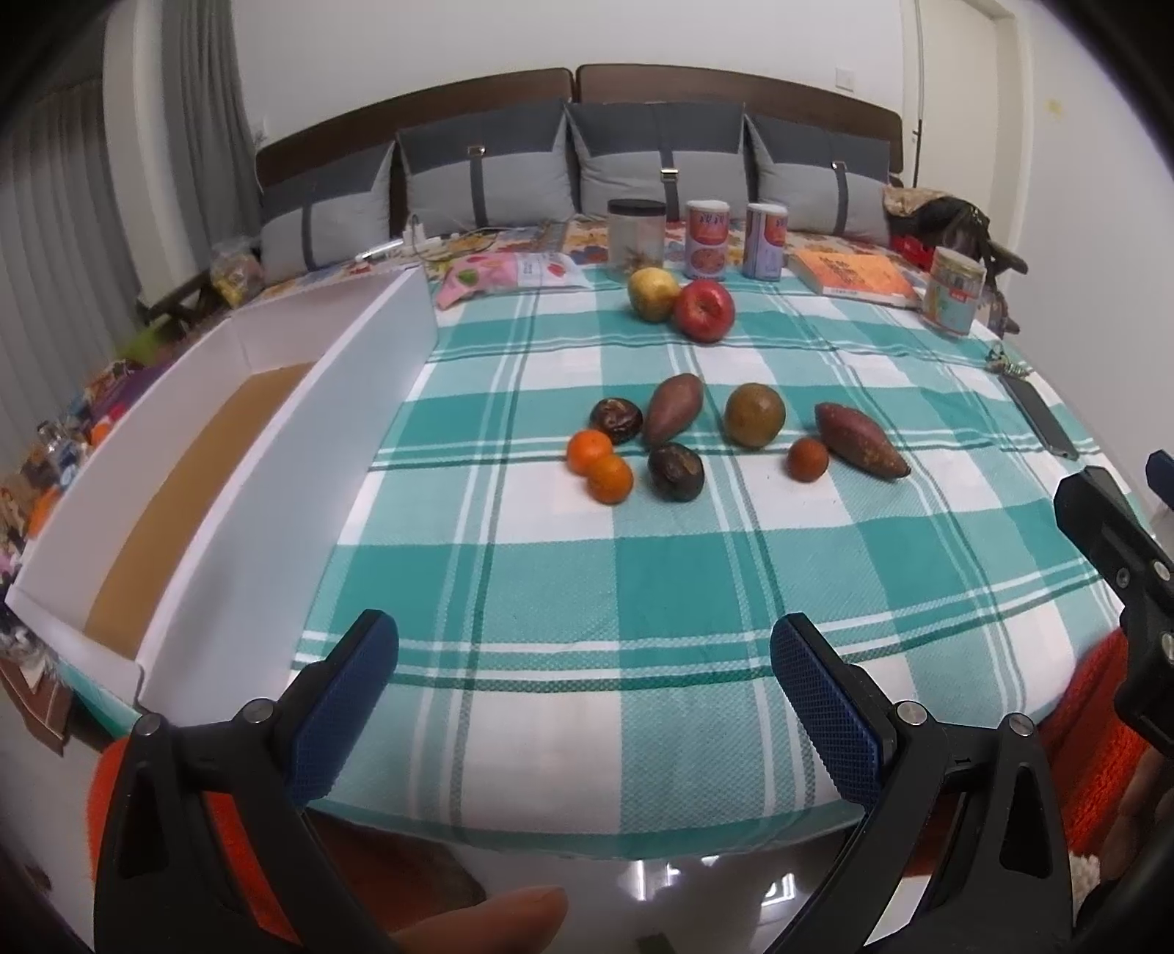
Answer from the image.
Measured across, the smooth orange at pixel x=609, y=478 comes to 31 mm.
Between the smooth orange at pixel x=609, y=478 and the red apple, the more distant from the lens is the red apple.
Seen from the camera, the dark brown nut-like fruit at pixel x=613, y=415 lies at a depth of 343 mm.
